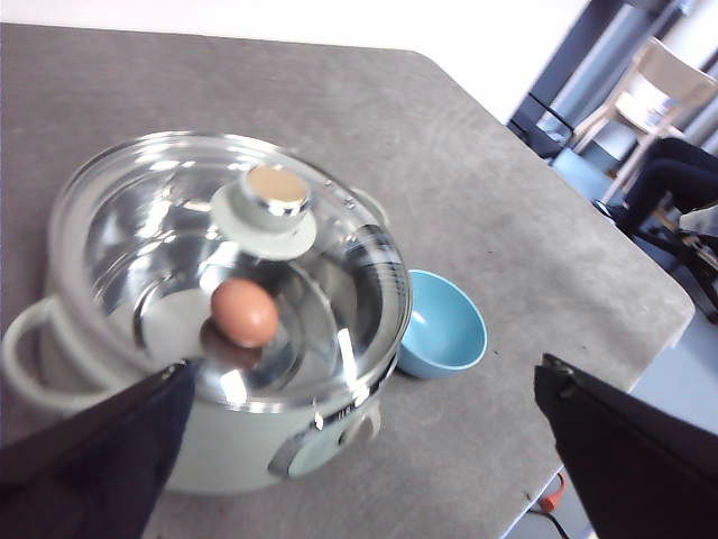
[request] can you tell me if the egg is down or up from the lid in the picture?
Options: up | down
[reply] down
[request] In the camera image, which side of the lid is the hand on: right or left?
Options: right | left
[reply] right
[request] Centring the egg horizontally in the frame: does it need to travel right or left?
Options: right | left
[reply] right
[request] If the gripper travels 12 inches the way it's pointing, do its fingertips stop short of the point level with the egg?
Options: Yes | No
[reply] No
